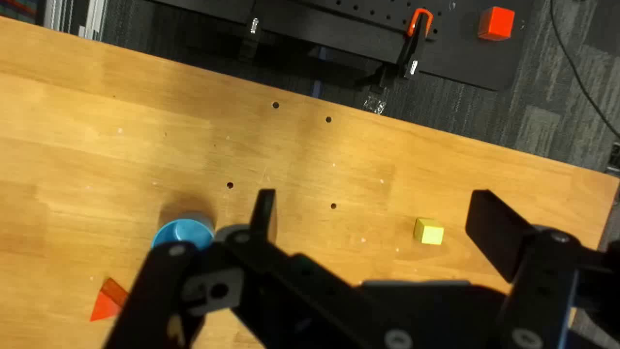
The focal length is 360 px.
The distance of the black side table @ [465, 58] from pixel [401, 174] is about 0.346 m.
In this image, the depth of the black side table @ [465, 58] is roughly 0.741 m.
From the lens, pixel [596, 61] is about 1.498 m away.
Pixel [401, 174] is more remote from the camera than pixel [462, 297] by 0.476 m.
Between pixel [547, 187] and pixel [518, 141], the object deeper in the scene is pixel [518, 141].
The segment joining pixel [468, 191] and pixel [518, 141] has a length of 1.074 m.
